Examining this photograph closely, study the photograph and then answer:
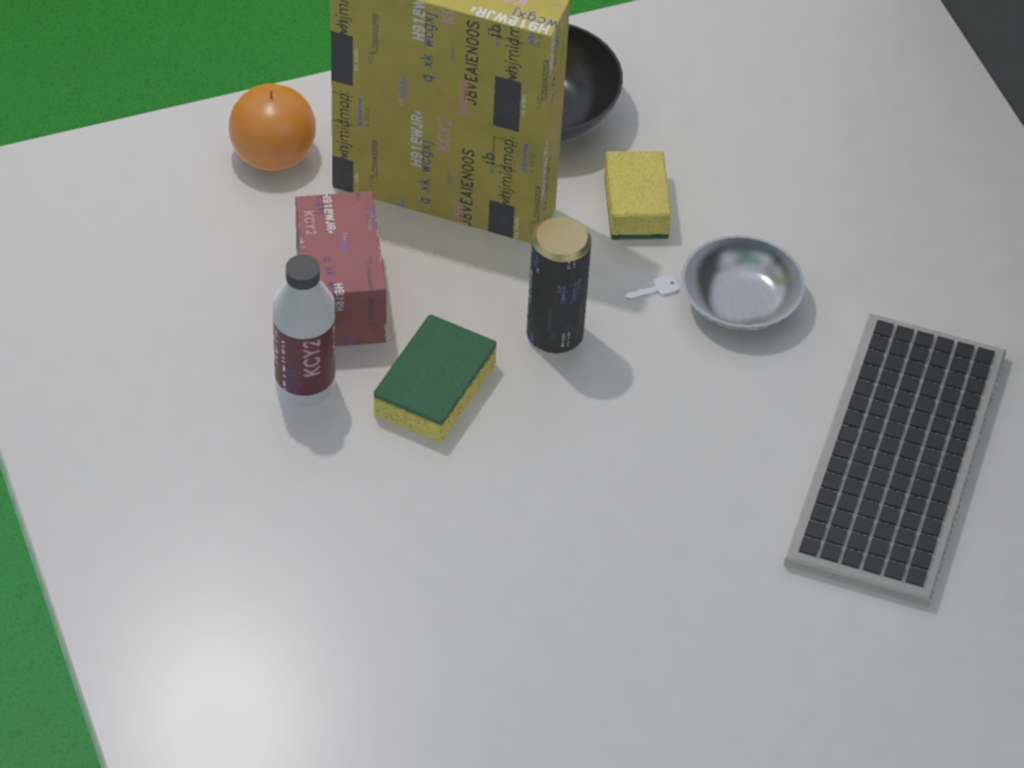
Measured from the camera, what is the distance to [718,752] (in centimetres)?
255.3

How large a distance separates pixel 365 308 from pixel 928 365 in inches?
20.24

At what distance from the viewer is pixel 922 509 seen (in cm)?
270.3

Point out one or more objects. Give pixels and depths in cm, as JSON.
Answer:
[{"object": "sponge", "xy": [435, 378], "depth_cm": 275.9}, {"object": "box", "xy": [346, 261], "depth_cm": 278.8}]

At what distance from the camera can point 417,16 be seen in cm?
274.0

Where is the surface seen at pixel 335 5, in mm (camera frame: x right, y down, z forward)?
(-158, -339, 2765)

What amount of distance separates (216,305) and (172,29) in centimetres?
166.7

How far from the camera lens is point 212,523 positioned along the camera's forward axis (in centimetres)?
268.5

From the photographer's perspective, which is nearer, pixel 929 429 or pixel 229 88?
pixel 929 429

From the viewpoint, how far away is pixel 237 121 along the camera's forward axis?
2915mm

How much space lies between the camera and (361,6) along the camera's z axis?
9.038ft

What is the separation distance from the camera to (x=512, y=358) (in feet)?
9.25

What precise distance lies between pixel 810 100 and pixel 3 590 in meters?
1.30

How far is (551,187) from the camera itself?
113.90 inches

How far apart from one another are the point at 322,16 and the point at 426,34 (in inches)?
68.62

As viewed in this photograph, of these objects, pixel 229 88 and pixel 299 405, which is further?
pixel 229 88

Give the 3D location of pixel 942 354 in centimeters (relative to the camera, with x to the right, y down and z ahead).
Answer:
(39.3, -2.7, 281.9)
